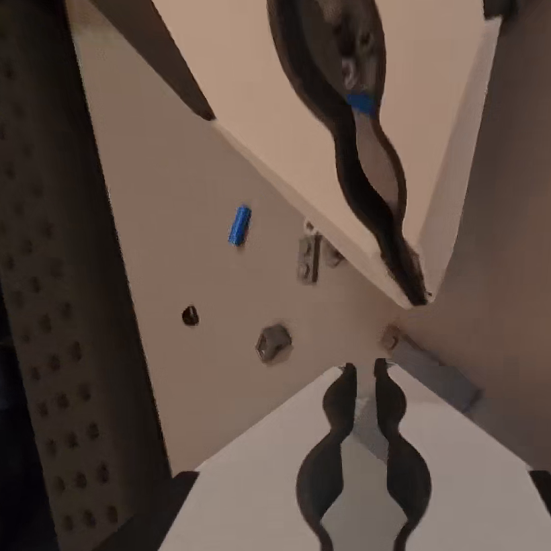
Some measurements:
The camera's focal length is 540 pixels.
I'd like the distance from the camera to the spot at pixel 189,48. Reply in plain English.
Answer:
Close to 0.123 m.
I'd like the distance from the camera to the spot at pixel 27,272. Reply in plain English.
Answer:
Close to 0.332 m.
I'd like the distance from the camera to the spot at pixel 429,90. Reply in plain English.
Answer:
Close to 0.113 m.
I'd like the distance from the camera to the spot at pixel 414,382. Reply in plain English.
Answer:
Close to 0.116 m.
